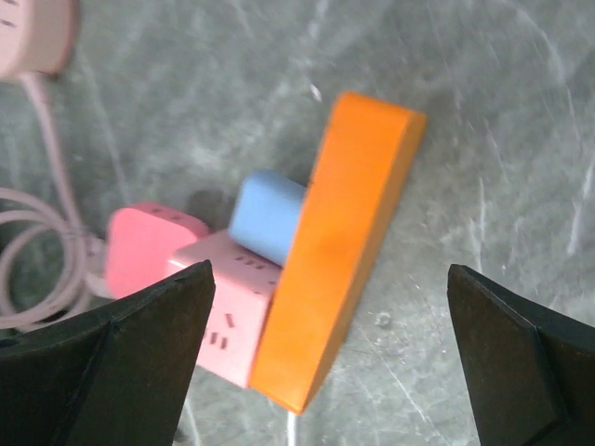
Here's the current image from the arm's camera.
<question>Suppose the pink adapter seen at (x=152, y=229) and a cup placed at the exact middle of the image trade positions. Which way does the pink adapter travel, right or left?</question>
<answer>right</answer>
<question>To push the socket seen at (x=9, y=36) off the farther of the photo's left and right edges, which side of it do I poke, right or left?</question>
<answer>left</answer>
<question>If the arm reached for the image centre instead of the socket, which way would it need to shift to reach the socket, right or left?</question>
<answer>left</answer>
<question>In a top-to-bottom list of what's in the photo, would the socket be placed ahead of the pink adapter?</question>
<answer>yes</answer>
<question>To drop the pink adapter out of the shot soonest, which way should the camera pan, right or left?</question>
<answer>right</answer>
